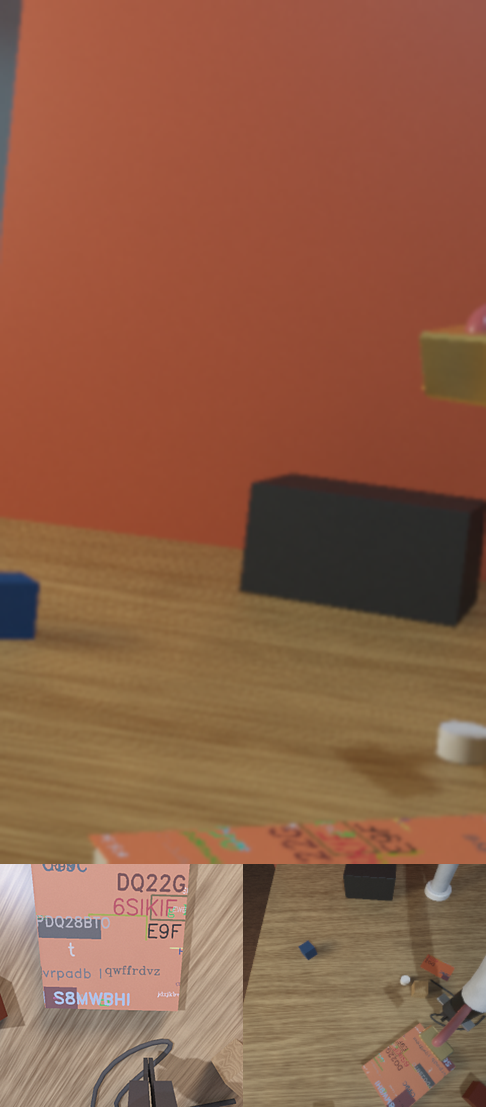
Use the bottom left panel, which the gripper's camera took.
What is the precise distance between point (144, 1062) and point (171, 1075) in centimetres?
6.0

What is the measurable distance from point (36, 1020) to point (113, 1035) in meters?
0.08

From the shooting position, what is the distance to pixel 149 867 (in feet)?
0.46

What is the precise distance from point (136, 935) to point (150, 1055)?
125mm

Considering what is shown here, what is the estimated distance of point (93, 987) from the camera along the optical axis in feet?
0.55

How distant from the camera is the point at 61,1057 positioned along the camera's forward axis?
0.21 metres

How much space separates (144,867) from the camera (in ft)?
0.46

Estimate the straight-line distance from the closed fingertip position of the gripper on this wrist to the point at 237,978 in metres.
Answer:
0.12

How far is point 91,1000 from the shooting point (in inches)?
6.68

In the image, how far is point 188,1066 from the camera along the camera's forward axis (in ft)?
0.65

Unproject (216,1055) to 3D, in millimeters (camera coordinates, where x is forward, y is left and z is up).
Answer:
(191, -100, -74)

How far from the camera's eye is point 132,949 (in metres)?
0.16

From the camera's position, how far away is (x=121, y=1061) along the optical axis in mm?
202

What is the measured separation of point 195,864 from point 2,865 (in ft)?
0.53

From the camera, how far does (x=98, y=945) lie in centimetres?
15.8

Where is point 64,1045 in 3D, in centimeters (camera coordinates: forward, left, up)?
(20.3, 5.9, -6.3)

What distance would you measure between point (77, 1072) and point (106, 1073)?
3.2 cm

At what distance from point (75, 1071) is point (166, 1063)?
100 mm

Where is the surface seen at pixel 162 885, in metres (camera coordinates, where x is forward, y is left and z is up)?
(0.142, -0.032, 0.077)
